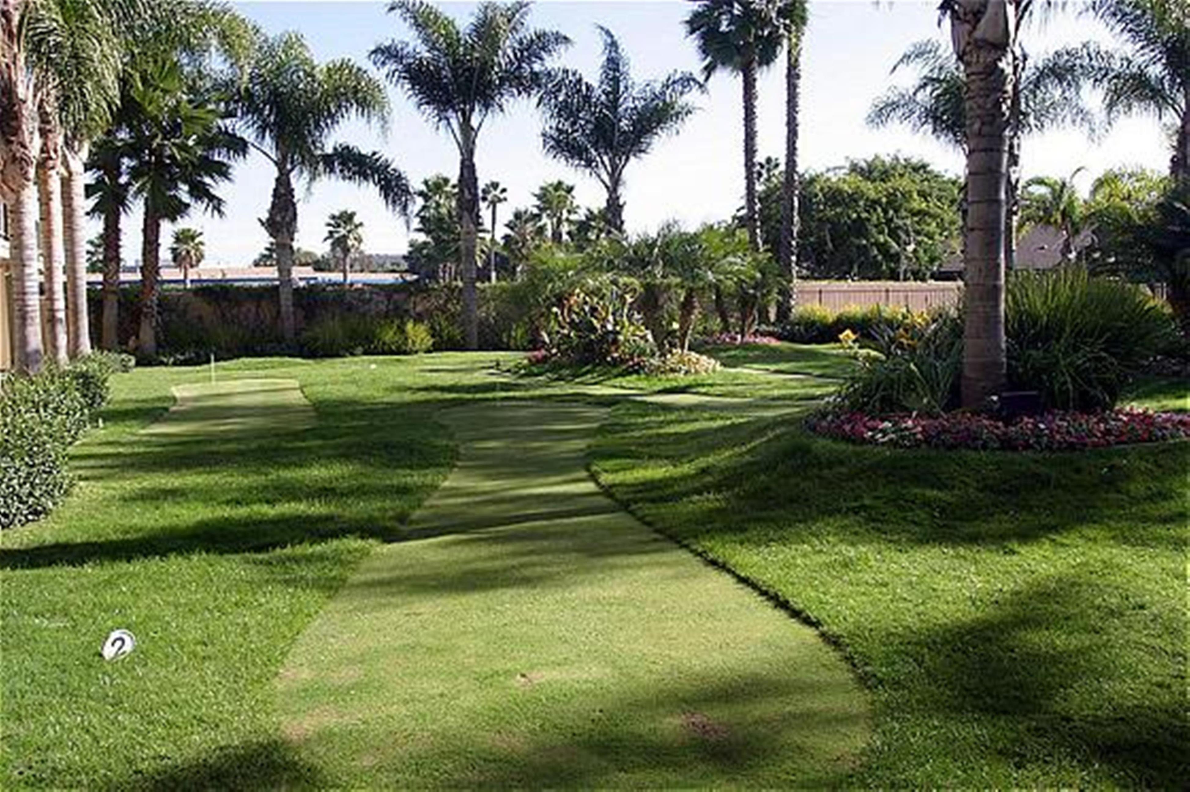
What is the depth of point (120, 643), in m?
5.25
